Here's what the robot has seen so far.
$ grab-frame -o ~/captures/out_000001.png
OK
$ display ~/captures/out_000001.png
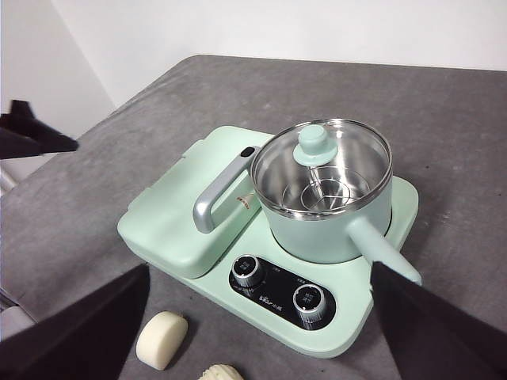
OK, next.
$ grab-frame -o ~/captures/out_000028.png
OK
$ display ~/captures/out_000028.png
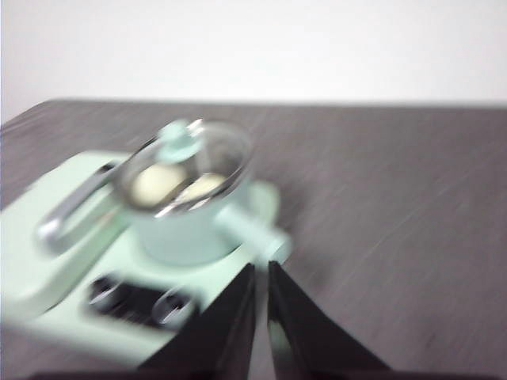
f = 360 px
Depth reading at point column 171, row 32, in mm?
roughly 826 millimeters

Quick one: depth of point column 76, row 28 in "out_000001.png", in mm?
roughly 1387 millimeters

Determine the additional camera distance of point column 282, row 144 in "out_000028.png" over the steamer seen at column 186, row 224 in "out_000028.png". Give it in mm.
roughly 337 millimeters

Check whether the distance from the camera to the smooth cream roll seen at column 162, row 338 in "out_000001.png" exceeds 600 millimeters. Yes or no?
no

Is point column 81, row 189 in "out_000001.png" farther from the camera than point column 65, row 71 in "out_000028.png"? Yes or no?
no

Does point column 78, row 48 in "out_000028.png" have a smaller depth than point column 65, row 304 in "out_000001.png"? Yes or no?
no

